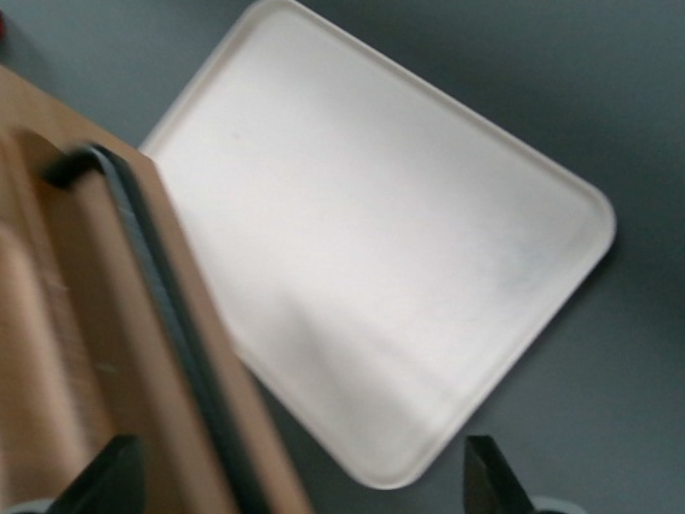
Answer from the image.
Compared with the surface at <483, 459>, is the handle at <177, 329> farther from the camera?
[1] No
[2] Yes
2
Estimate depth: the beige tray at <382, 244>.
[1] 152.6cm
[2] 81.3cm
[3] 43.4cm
3
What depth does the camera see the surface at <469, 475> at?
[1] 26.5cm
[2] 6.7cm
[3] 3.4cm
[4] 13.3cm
4
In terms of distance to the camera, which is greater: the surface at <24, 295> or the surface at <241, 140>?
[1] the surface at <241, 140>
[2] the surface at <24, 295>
1
